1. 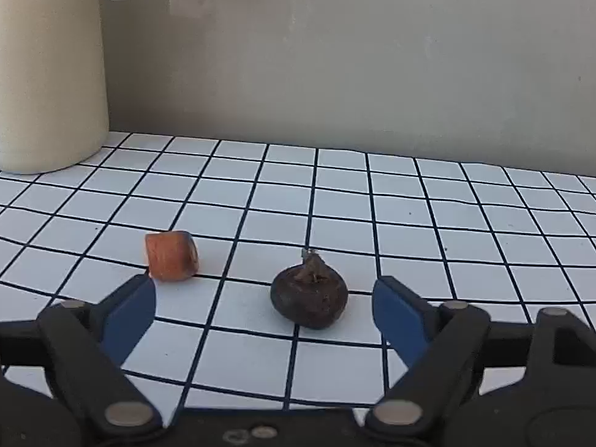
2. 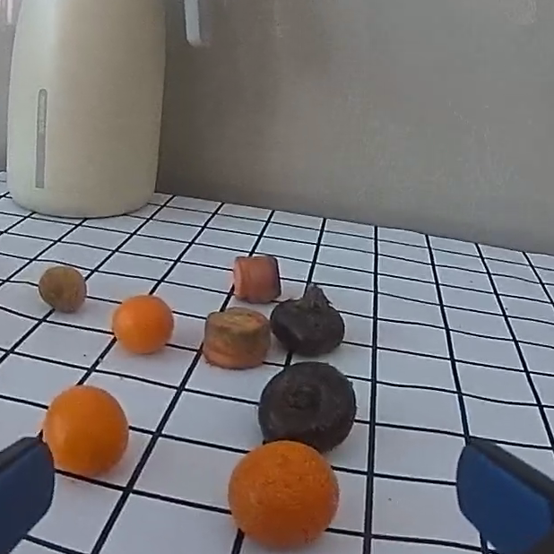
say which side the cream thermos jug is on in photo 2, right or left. left
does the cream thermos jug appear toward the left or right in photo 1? left
